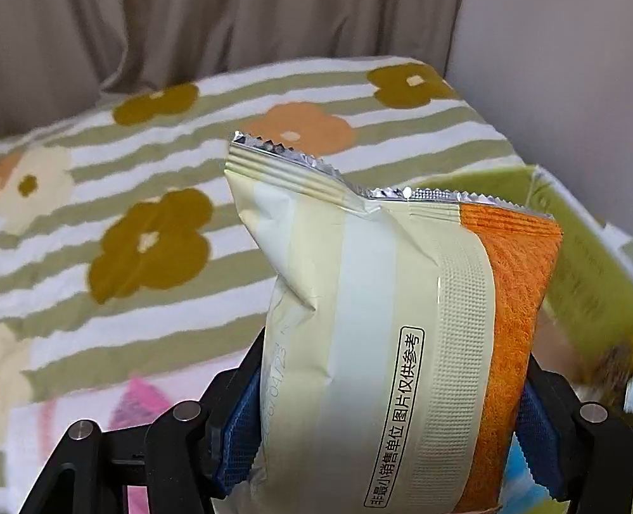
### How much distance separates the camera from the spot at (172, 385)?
about 35.9 centimeters

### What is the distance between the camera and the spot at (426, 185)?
about 33.1 centimeters

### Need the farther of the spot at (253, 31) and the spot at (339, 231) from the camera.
the spot at (253, 31)

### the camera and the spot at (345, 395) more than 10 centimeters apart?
no

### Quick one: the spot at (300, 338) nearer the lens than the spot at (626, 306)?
yes

